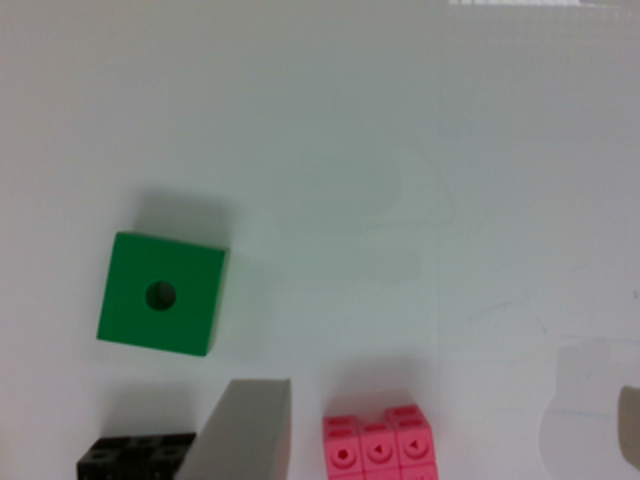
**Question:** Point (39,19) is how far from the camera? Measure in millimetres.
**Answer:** It's roughly 351 millimetres from the lens.

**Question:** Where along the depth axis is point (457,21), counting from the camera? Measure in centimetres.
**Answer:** About 35.7 centimetres.

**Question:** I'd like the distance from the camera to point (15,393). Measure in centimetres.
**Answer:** The camera is 35.4 centimetres from point (15,393).

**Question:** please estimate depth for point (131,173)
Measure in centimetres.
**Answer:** Estimated at 35.4 centimetres.

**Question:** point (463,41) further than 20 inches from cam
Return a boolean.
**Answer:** False

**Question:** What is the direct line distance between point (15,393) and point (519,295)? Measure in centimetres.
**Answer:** My estimate is 29.6 centimetres.

